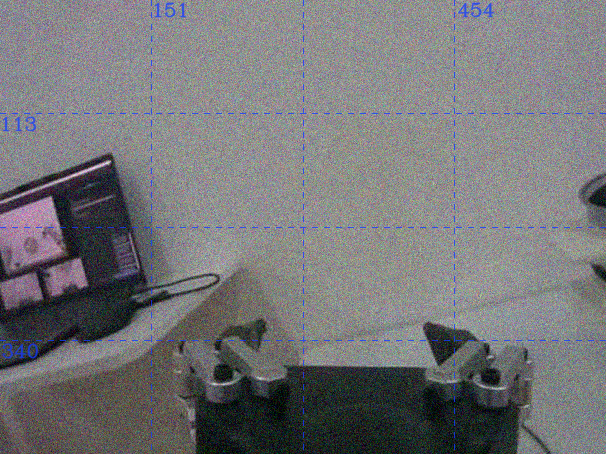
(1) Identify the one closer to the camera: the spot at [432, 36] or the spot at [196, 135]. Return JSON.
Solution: {"estimate": "spot at [432, 36]"}
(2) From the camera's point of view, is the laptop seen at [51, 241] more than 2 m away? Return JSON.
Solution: {"estimate": false}
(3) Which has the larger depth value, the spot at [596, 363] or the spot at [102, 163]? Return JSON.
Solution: {"estimate": "spot at [102, 163]"}
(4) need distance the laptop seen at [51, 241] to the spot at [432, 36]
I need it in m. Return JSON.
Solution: {"estimate_m": 0.795}
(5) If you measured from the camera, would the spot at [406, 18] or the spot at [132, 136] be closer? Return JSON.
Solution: {"estimate": "spot at [406, 18]"}
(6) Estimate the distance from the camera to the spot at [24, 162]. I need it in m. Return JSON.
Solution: {"estimate_m": 0.852}
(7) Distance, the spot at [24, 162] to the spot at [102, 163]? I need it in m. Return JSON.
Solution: {"estimate_m": 0.203}
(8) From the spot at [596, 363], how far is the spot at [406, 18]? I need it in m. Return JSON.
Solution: {"estimate_m": 0.560}
